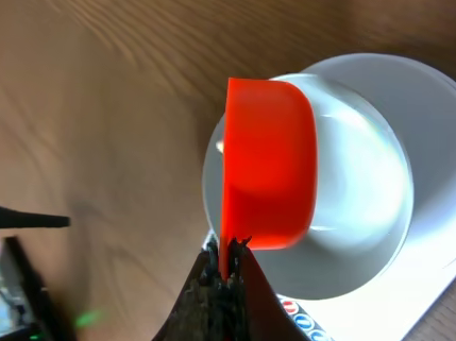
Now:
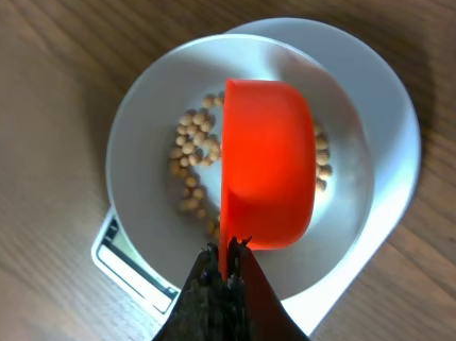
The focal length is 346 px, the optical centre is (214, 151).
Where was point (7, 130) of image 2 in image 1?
[145, 156]
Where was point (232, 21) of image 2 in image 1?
[315, 59]
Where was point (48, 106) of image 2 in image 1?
[173, 137]
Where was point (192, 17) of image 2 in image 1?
[283, 59]
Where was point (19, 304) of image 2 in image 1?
[148, 295]
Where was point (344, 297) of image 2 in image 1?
[433, 325]
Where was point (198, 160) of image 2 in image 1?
hidden
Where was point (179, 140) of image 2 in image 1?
hidden
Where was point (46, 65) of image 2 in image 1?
[173, 105]
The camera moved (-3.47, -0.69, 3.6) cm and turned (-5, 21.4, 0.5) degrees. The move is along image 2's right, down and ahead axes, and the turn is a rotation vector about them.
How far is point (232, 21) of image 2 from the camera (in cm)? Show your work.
Same point in image 1: (315, 59)
Lens distortion: small
Without the rotation = (315, 59) rotated by (5, -21.4, -0.5) degrees = (183, 29)
Shift in x = 183 - 232 = -49 px
Pixels from centre = 183 - 214 = -31 px
Depth = (focal length * move right - pixels from centre * move ahead) / shift = (346 * (-3.47) - (-31) * 3.6) / (-49) = (-1200.62 - (-111.6)) / (-49) = -1089.02 / (-49) = 22.2 cm
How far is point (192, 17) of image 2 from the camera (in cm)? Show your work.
Same point in image 1: (283, 59)
Lens distortion: small
Without the rotation = (283, 59) rotated by (5, -21.4, -0.5) degrees = (151, 26)
Shift in x = 151 - 192 = -41 px
Pixels from centre = 151 - 214 = -63 px
Depth = (focal length * move right - pixels from centre * move ahead) / shift = (346 * (-3.47) - (-63) * 3.6) / (-41) = (-1200.62 - (-226.8)) / (-41) = -973.82 / (-41) = 23.8 cm
